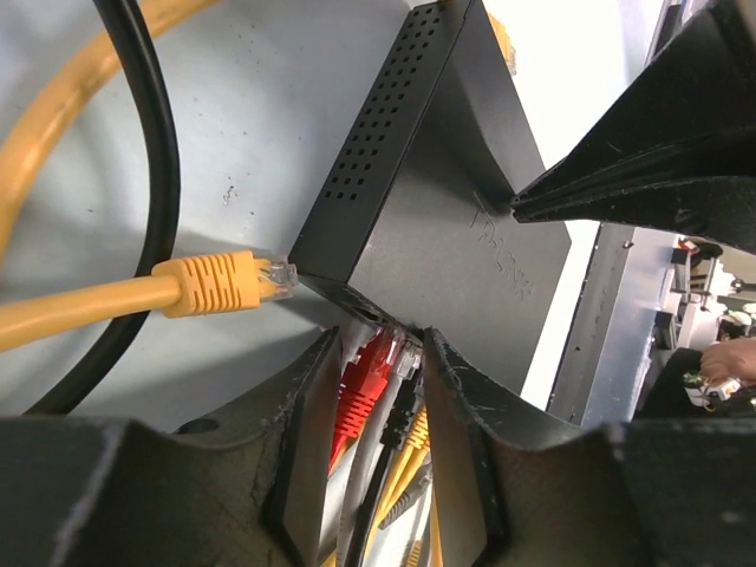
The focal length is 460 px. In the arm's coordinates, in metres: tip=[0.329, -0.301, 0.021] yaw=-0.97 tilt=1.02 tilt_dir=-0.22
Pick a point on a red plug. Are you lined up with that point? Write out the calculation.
Red plug: at (366, 377)
Where the gripper would land if it went straight down: (371, 340)
Gap right in the picture ≈ -0.004 m
Gap up in the picture ≈ -0.012 m
Picture right, in the arm's axes = (cos(yaw), sin(yaw)) = (cos(-0.97), sin(-0.97)) = (0.565, -0.825)
Picture up, in the arm's axes = (-sin(yaw), cos(yaw)) = (0.825, 0.565)
Move = gap right * picture right + gap up * picture up = -0.004 * (0.565, -0.825) + (-0.012) * (0.825, 0.565) = (-0.012, -0.003) m
Target = tip + move = (0.329, -0.301) + (-0.012, -0.003) = (0.317, -0.304) m
Length of the move = sqrt((-0.012)^2 + (-0.003)^2) = 0.012 m
Lined up (within 0.02 m)? 0.012 < 0.02, so yes
